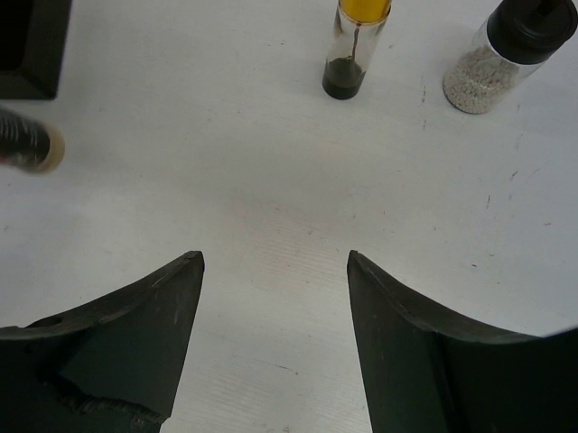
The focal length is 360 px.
Query: Would you need to slide right to line up with the slim yellow-banded bottle seen at (359, 18)? True or false?
Result: True
Query: Would you need to slide right to line up with the black cap? True or false?
Result: True
